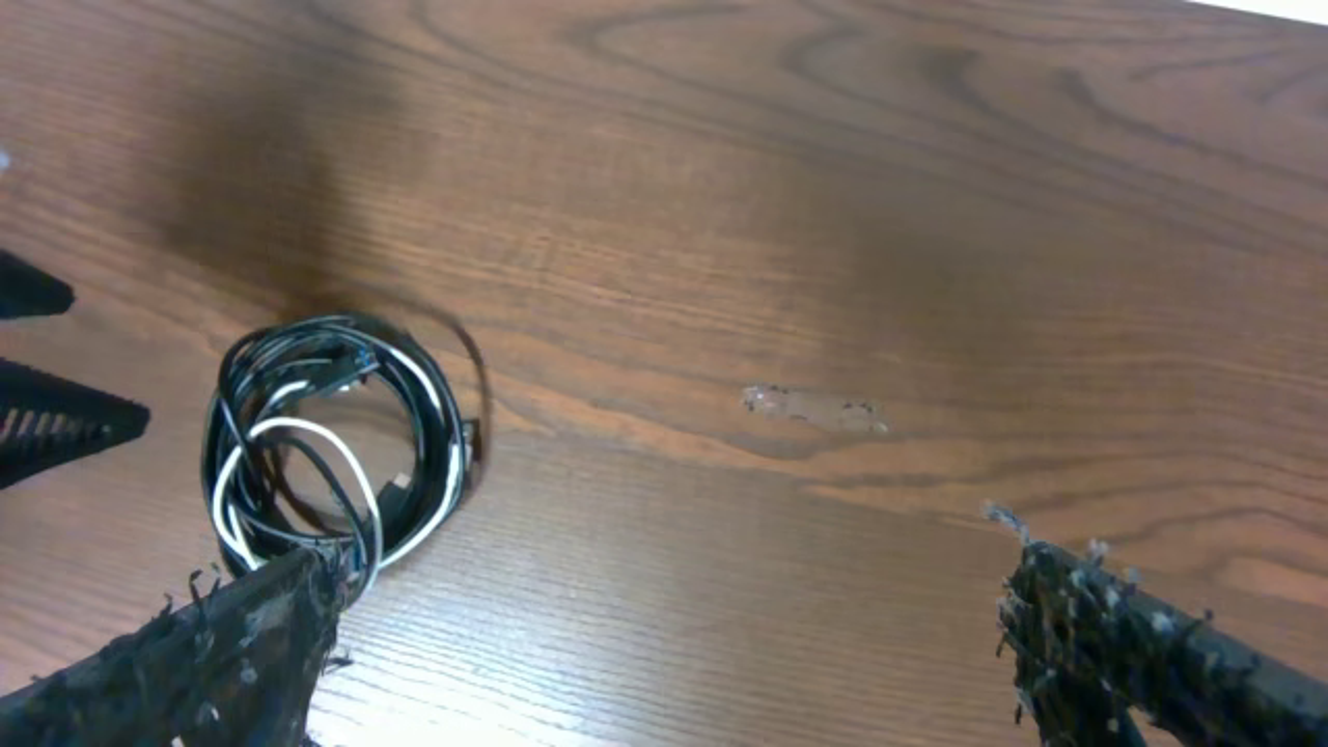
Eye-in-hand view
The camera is 375 millimeters above the table.
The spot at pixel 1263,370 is 0 millimeters above the table.
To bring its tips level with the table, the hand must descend 275 millimeters.
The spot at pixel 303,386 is 16 millimeters above the table.
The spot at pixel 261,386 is 19 millimeters above the table.
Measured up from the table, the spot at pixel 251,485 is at 16 millimeters.
